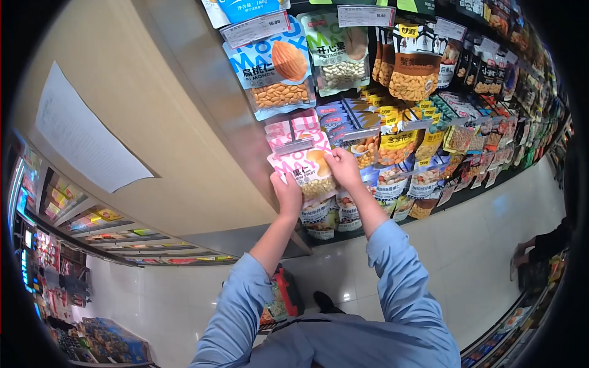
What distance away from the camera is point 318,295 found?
4.147 ft

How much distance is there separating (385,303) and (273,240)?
0.290m

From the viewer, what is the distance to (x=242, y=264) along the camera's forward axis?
35.4cm

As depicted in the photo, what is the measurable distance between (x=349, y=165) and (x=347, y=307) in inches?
51.58

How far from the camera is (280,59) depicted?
1.123 ft

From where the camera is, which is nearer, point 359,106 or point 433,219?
point 359,106

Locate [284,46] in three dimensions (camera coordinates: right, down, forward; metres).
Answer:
(-0.020, -0.279, 0.318)

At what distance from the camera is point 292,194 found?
0.470 meters

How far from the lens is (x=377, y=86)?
1.881 feet

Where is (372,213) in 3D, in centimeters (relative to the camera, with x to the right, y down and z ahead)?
(18.3, 7.5, 40.5)

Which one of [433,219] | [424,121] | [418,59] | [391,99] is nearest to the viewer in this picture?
[418,59]

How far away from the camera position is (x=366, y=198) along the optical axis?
1.378 ft

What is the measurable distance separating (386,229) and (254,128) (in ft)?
1.382

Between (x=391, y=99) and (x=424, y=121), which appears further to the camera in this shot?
(x=391, y=99)

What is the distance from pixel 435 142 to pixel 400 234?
45.7cm

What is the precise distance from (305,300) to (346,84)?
4.715ft

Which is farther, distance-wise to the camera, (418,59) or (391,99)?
(391,99)

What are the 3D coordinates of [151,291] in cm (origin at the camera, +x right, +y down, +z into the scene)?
(-179.0, 139.8, 153.3)

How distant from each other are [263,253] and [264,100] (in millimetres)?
364

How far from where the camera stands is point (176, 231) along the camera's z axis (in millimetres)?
561

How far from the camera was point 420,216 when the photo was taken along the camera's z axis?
1159 millimetres

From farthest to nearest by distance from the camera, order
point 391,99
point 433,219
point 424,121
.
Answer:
point 433,219, point 391,99, point 424,121

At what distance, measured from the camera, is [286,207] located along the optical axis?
46.2cm
